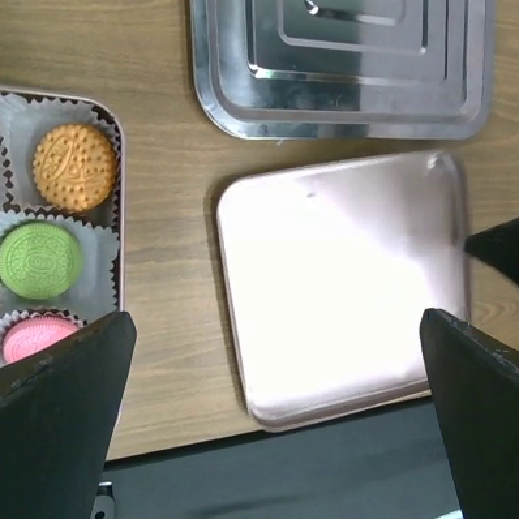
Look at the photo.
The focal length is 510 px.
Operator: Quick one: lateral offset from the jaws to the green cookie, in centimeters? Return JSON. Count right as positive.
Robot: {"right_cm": -12.9}
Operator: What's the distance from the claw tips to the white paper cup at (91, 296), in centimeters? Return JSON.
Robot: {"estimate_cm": 18.2}
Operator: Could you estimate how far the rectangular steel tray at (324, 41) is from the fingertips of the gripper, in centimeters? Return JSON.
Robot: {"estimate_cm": 26.9}
